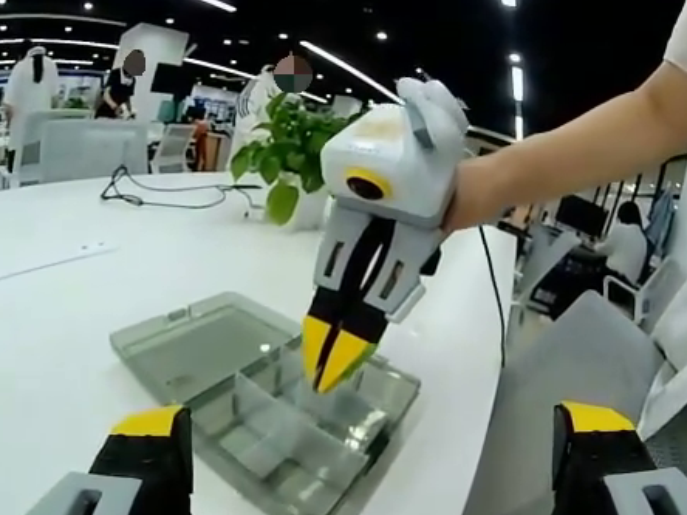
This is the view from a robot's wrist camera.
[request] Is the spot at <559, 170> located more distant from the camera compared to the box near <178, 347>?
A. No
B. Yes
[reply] A
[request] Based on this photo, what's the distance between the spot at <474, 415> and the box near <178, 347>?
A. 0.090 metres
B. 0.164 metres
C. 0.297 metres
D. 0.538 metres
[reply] C
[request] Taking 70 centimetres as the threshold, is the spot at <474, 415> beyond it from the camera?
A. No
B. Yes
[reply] A
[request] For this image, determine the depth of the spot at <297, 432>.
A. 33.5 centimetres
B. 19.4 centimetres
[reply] B
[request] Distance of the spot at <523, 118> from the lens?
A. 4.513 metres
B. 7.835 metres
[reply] A
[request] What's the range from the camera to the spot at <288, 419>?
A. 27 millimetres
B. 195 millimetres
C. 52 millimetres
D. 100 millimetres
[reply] B
